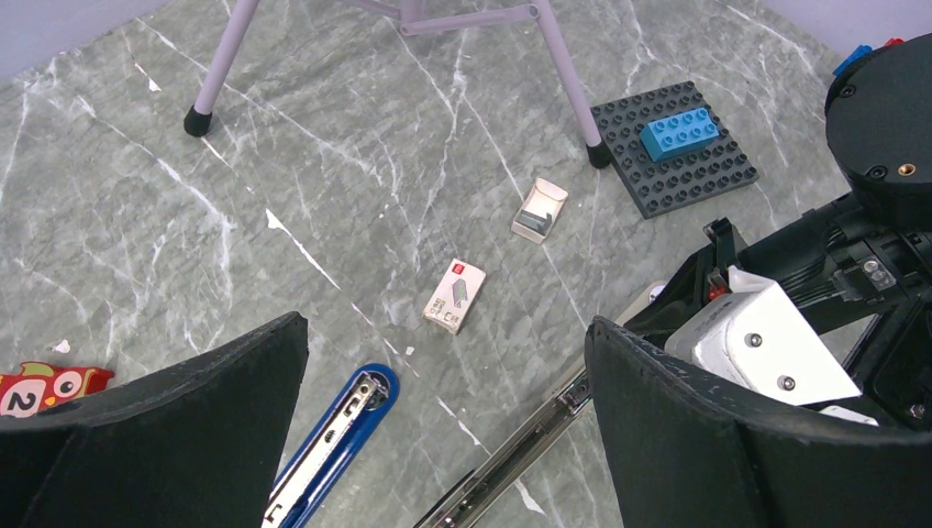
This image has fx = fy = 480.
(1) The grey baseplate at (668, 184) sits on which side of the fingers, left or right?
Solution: Hmm, right.
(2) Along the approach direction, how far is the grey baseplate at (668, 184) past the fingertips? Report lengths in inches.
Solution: Close to 10.2 in.
